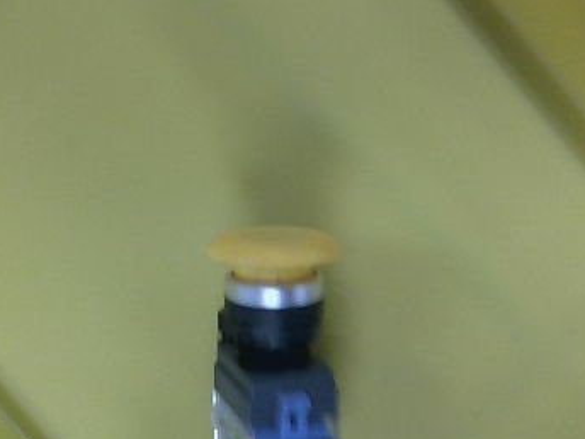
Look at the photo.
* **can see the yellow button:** Yes
